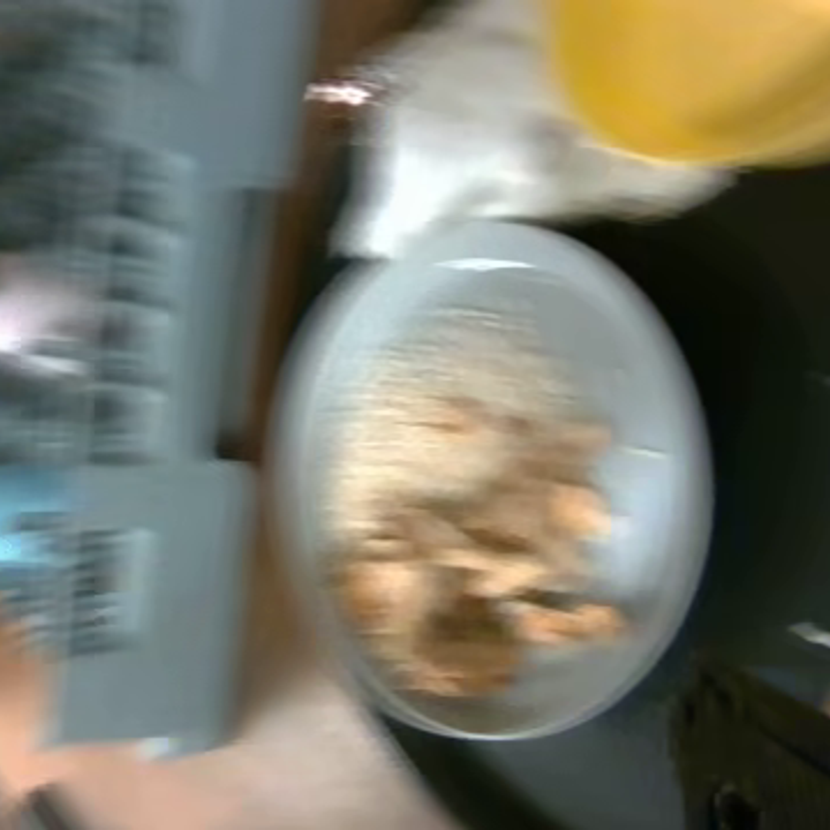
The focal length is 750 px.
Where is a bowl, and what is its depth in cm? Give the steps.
Location: (492, 266)
Opposite edges: (470, 225), (513, 737)
Size in pixels = sqrt((513 - 470)^2 + (737 - 225)^2) = 514 px
Physical size: about 18.1 cm
Depth = focal length * physical size / size in pixels = 750 * 18.1 / 514 = 26.4 cm
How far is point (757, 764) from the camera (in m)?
0.076
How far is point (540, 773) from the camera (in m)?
0.261
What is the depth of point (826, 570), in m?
0.200
